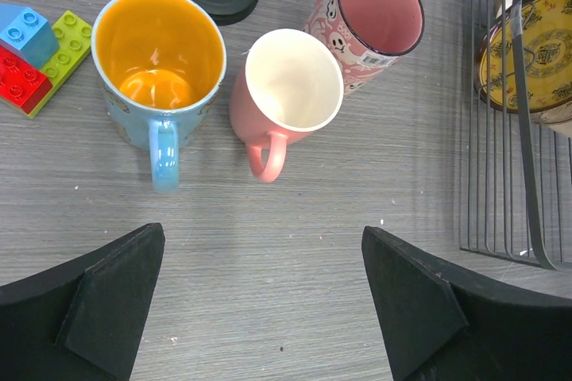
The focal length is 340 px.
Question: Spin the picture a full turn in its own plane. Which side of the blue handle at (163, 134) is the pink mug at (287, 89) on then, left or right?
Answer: right

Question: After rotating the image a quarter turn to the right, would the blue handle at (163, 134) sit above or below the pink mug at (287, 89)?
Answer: above

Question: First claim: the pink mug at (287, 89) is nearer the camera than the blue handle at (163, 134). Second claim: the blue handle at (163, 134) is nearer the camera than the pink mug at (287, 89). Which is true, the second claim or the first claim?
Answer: the second claim

